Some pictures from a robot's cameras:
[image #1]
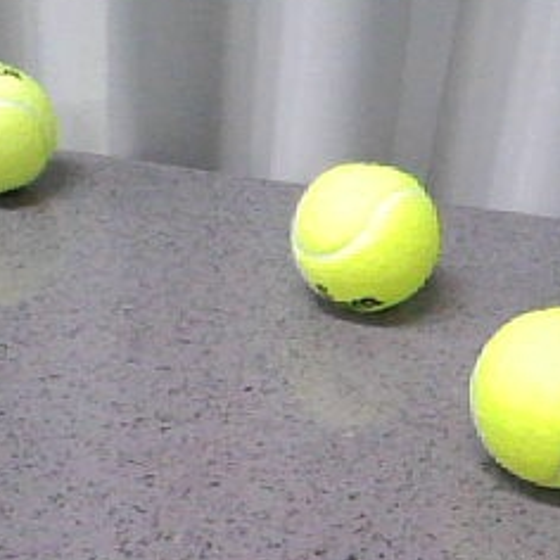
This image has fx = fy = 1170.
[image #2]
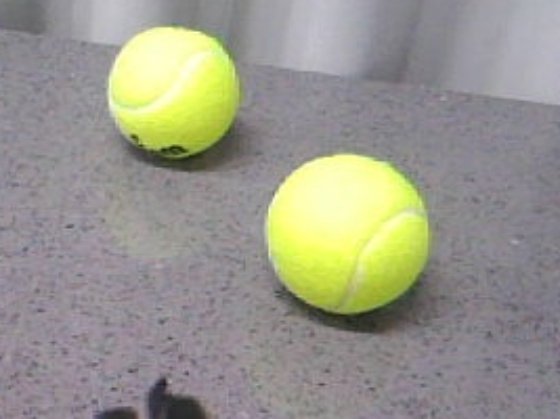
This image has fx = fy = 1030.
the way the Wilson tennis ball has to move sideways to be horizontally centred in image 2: right.
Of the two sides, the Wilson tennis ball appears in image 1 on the right.
